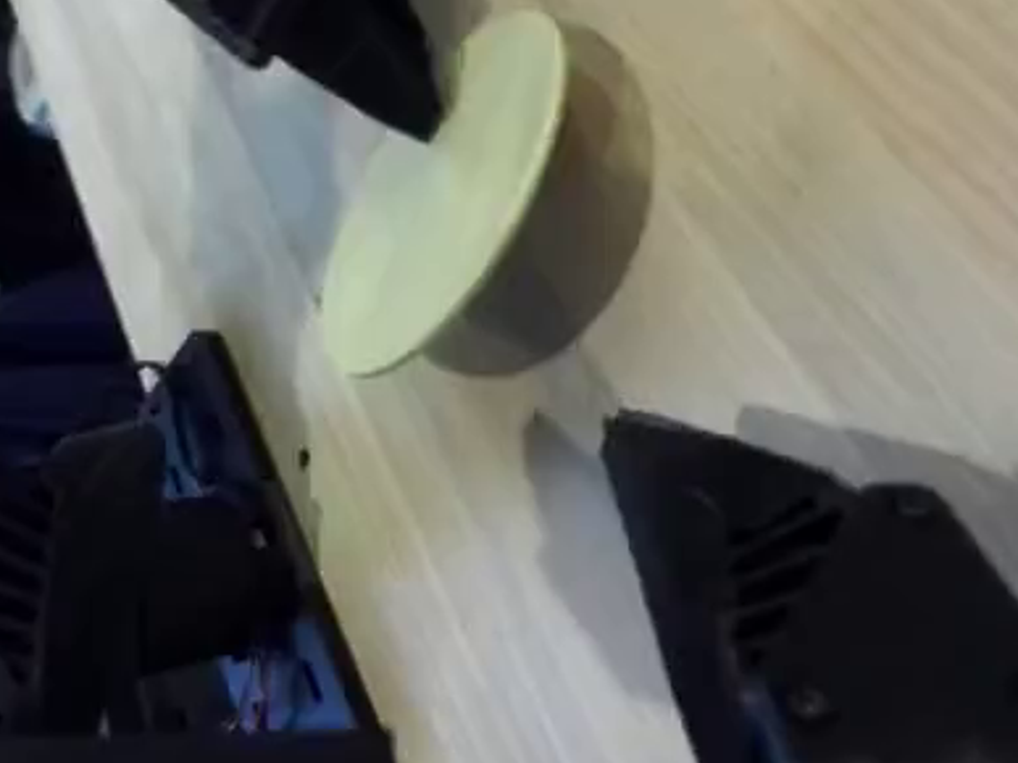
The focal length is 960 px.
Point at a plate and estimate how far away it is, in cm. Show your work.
Position in the image: (443, 198)
Opposite edges: (334, 360), (555, 27)
Span in pixels = sqrt((555 - 334)^2 + (360 - 27)^2) = 400 px
Real span: about 11.2 cm
Depth = focal length * real span / span in pixels = 960 * 11.2 / 400 = 26.9 cm
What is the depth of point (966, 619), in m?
0.129
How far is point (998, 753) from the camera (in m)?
0.110
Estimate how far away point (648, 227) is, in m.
0.257
